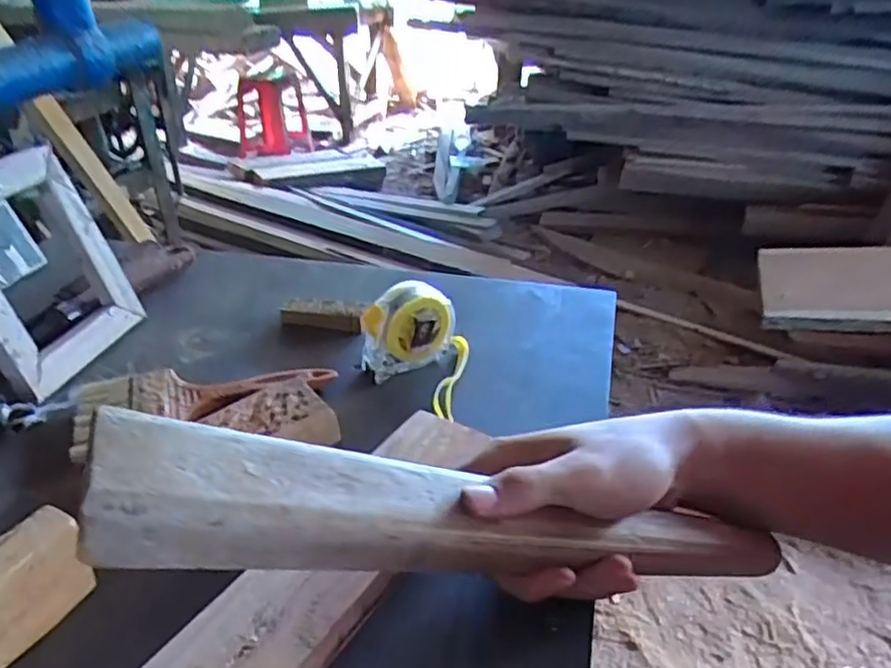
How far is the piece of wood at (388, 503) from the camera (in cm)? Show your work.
Endpoints: (85, 473), (777, 569)
Physical size: about 31.8 cm
Apparent size = sqrt((777 - 85)^2 + (569 - 473)^2) = 699 px
Focal length: about 640 px
Distance = focal length * physical size / apparent size = 640 * 31.8 / 699 = 29.1 cm
